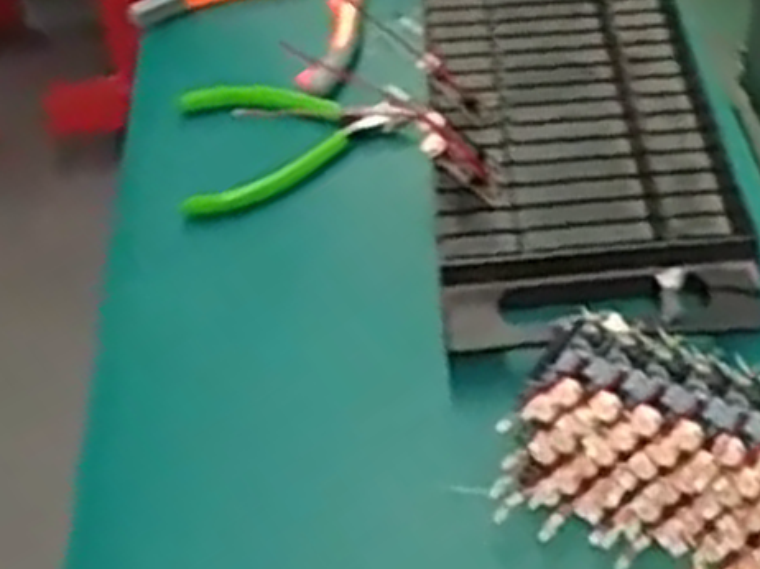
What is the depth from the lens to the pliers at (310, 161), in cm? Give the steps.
Edges: (181, 111), (392, 104)
True span across the view ≈ 10.7 cm
Span in pixels = sqrt((392 - 181)^2 + (111 - 104)^2) = 211 px
Focal length ≈ 1280 px
Depth = focal length * true span / span in pixels = 1280 * 10.7 / 211 = 64.9 cm
